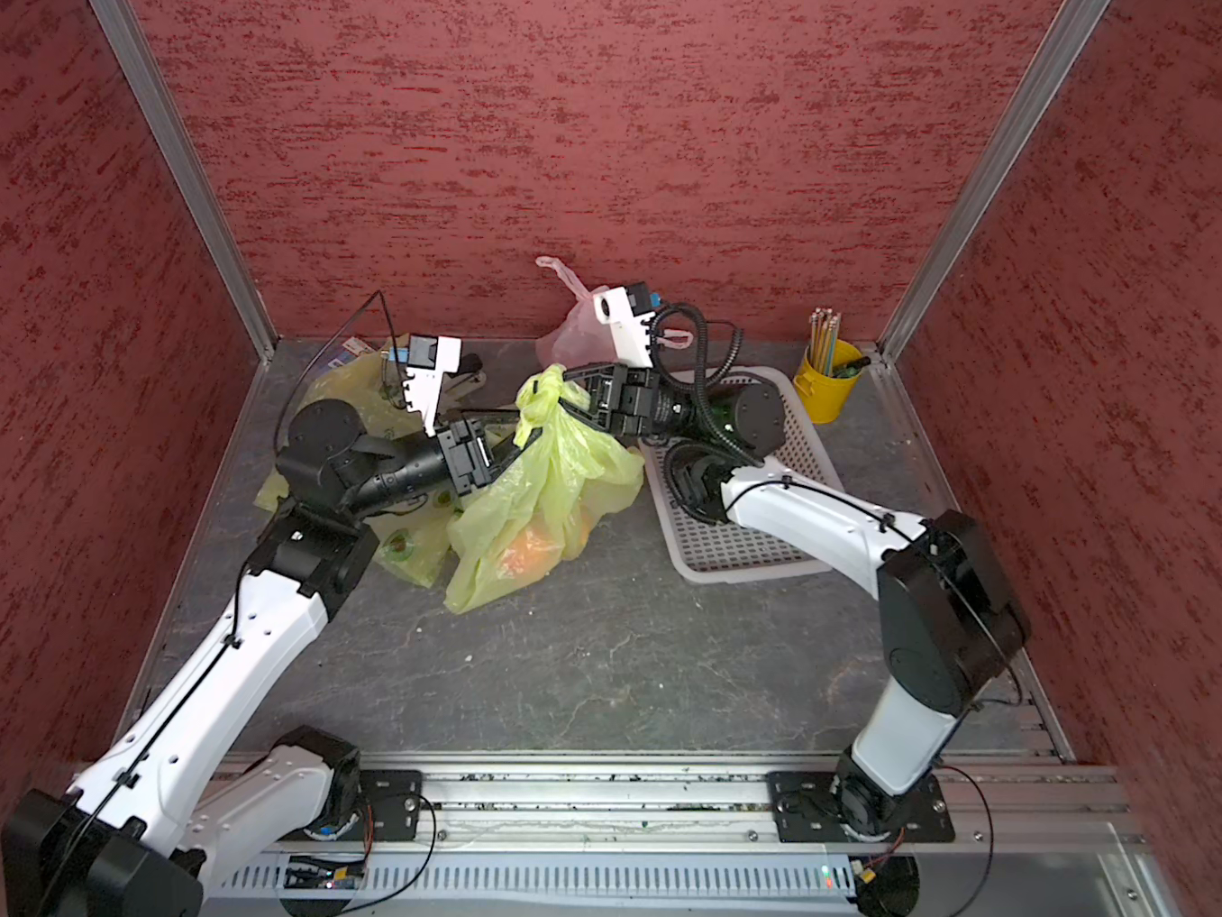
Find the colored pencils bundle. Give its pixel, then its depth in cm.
(825, 323), 102.4 cm
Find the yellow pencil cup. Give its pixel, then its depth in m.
(828, 398), 1.071 m
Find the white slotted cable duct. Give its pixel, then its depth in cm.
(259, 875), 71.6 cm
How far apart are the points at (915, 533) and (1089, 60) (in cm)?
73.9
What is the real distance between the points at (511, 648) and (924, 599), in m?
0.55
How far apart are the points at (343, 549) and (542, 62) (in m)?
0.68
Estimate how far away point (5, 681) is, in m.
0.67
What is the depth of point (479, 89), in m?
0.89
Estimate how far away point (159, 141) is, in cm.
92.7
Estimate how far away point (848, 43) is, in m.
0.85
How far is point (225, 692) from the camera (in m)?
0.45
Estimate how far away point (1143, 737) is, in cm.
74.1
